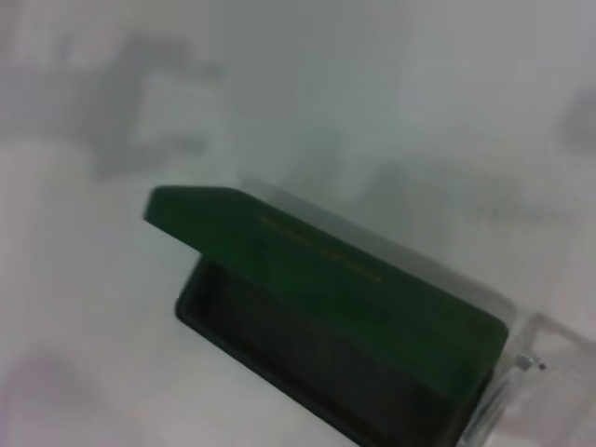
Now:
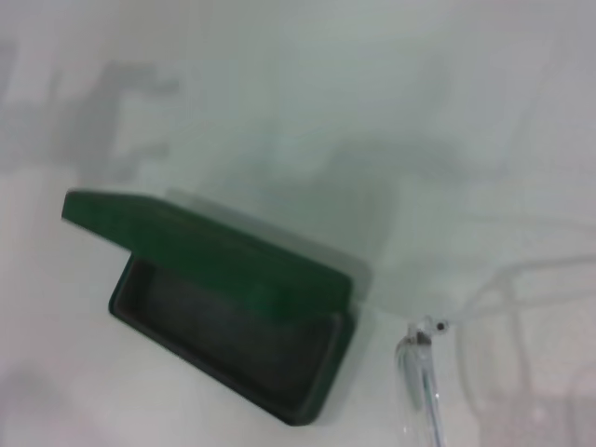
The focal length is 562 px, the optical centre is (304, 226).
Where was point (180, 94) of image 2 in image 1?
[262, 62]
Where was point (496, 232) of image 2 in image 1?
out of view
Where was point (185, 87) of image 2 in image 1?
[269, 54]
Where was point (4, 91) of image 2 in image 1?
[24, 23]
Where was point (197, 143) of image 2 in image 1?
[285, 127]
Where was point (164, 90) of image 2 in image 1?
[241, 54]
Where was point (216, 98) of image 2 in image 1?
[310, 73]
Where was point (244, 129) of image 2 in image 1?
[346, 118]
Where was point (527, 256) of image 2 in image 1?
out of view
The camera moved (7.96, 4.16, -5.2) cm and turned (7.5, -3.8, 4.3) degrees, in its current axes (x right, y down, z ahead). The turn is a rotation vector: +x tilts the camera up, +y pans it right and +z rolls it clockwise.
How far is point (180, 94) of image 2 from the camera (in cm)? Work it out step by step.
Same point in image 1: (262, 62)
Lens distortion: small
Without the rotation = (262, 62) rotated by (-7.5, 3.8, -4.3) degrees = (291, 142)
Disparity in x = 291 - 180 = 111 px
Pixels from centre = 291 - 304 = -13 px
Depth = (focal length * move right - pixels from centre * move ahead) / disparity = (562 * 7.96 - (-13) * (-5.2)) / 111 = (4473.52 - 67.6) / 111 = 4405.92 / 111 = 39.7 cm
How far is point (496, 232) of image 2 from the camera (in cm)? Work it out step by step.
Same point in image 1: out of view, so can't triangulate
Depth by eye ≈ 28.0 cm
